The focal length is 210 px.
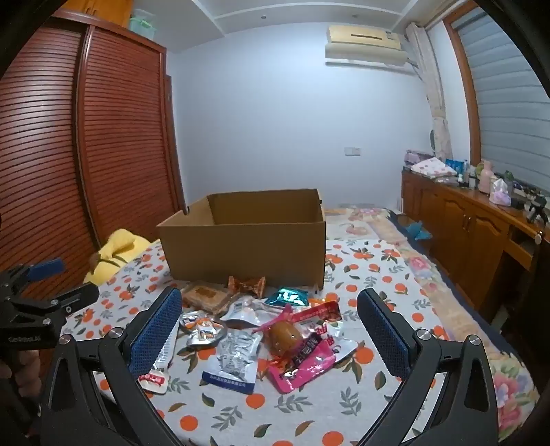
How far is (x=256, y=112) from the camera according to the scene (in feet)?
6.473

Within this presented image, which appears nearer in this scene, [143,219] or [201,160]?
[143,219]

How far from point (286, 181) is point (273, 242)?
197.0 centimetres

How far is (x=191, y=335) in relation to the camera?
0.824 ft

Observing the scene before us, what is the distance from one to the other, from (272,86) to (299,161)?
86.4 cm

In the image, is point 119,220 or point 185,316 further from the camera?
point 119,220

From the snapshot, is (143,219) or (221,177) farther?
(221,177)

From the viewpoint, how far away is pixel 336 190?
2.178 meters

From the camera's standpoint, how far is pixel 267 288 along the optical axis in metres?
0.365

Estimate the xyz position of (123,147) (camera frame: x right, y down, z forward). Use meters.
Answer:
(-0.760, -0.418, 0.857)

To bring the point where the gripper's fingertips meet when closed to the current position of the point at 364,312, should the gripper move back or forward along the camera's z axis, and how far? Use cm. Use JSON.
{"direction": "back", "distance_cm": 3.8}

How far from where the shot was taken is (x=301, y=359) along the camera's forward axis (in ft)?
0.699

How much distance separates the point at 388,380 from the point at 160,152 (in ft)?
4.850

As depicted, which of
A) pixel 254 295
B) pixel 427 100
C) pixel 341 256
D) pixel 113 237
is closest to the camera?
pixel 254 295

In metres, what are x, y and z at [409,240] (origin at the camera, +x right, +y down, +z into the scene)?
(0.790, 0.074, 1.005)

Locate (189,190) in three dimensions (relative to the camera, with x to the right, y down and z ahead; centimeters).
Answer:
(-97.4, -45.0, 242.2)

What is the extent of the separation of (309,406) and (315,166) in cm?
216.5

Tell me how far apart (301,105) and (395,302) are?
2.101 meters

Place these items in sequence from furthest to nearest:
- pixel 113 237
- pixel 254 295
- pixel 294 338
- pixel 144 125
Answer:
1. pixel 144 125
2. pixel 113 237
3. pixel 254 295
4. pixel 294 338

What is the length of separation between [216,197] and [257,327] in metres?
0.387

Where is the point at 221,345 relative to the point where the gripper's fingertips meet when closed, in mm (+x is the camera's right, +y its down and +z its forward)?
(-63, 116, 108)

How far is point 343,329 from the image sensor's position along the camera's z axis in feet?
0.843

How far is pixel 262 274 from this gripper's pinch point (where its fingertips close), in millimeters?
234

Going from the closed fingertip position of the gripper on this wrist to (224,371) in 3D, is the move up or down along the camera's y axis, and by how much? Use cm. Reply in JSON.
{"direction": "down", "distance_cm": 13.3}

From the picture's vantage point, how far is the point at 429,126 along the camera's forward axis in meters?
1.670

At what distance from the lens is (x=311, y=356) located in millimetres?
215

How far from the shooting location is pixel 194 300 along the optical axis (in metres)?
0.321
